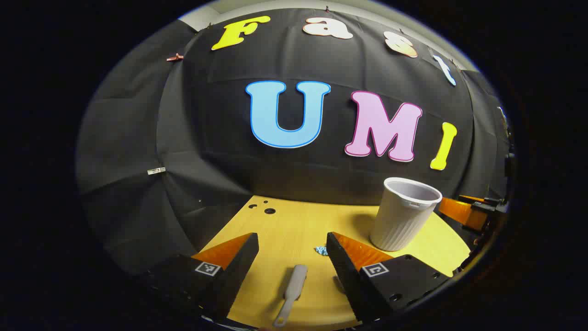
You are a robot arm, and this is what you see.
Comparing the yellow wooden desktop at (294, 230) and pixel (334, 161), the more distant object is pixel (334, 161).
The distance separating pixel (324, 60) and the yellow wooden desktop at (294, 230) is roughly 76.2 cm.
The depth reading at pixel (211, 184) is 68.5 cm.
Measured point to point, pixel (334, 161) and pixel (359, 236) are 36.3 cm apart.
